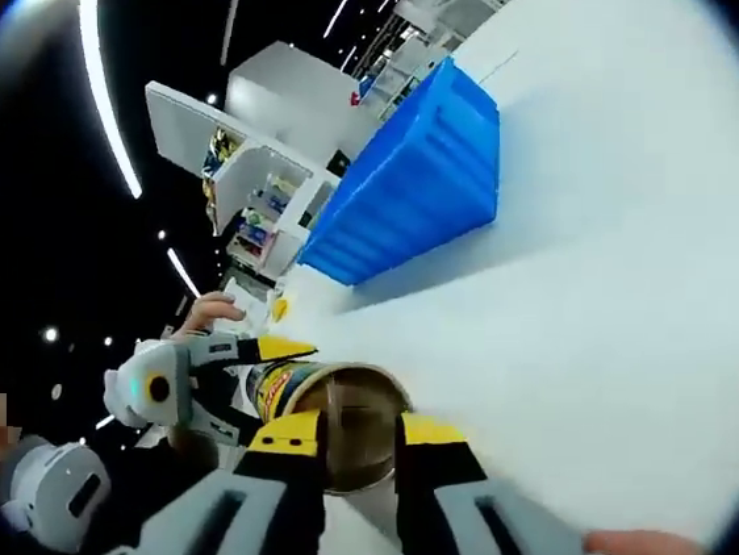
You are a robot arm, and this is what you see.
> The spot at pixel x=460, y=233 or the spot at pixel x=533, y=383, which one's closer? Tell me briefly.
The spot at pixel x=533, y=383.
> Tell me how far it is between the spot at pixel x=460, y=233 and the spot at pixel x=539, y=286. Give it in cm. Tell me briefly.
Around 8.4 centimetres, point to point.
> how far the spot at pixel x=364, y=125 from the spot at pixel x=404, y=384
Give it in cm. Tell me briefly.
~311.6 centimetres
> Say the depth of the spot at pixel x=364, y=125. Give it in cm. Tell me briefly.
It's about 274.0 centimetres away.
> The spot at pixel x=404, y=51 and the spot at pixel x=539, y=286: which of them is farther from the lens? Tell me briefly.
Probably the spot at pixel x=404, y=51.
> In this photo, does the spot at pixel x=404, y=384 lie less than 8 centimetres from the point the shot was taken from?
no
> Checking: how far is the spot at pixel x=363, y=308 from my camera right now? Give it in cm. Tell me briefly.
It's 27.6 centimetres away.
